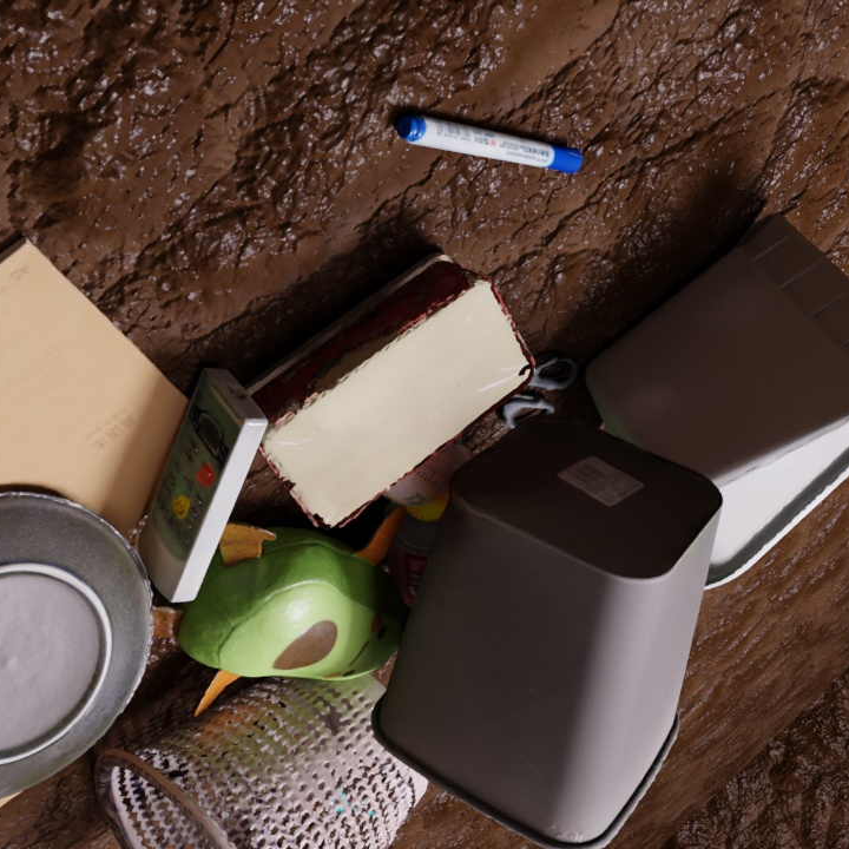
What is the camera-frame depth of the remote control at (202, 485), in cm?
62.5
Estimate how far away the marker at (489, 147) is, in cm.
62.9
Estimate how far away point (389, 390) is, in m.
0.608
